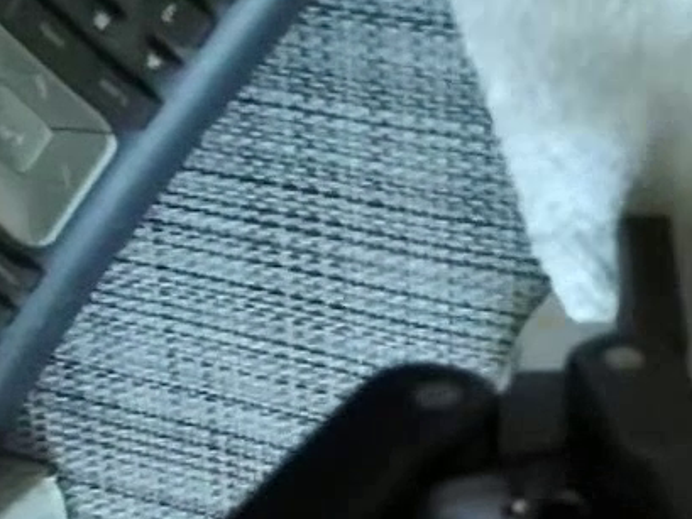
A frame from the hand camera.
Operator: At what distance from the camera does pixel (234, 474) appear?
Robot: approx. 0.282 metres
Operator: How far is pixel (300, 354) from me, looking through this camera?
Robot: approx. 0.257 metres
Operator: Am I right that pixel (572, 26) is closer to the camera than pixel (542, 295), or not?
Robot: yes
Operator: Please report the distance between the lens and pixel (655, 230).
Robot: approx. 0.153 metres
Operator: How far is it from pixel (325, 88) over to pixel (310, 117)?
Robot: approx. 0.007 metres
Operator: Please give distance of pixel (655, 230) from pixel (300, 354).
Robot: approx. 0.116 metres
